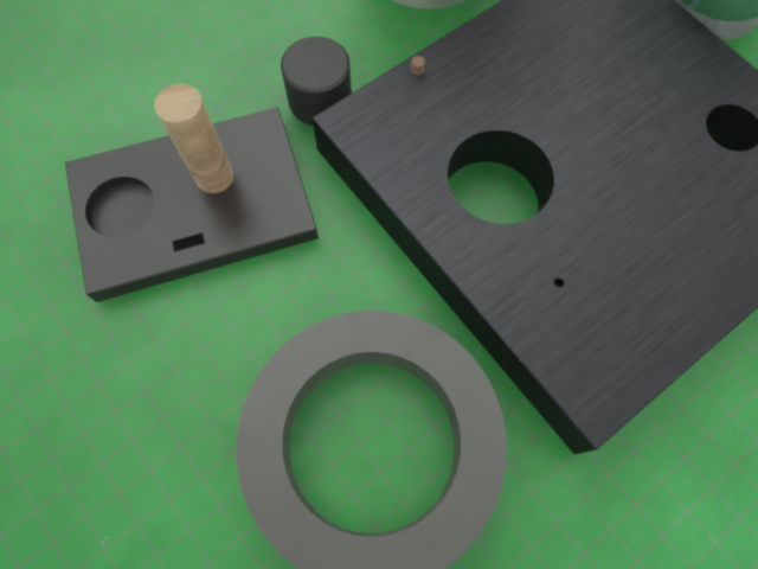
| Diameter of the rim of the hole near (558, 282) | 5 mm |
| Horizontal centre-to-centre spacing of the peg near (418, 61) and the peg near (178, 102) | 119 mm |
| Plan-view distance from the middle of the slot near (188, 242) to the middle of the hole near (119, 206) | 42 mm |
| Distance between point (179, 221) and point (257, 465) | 129 mm |
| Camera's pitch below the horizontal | 70 degrees |
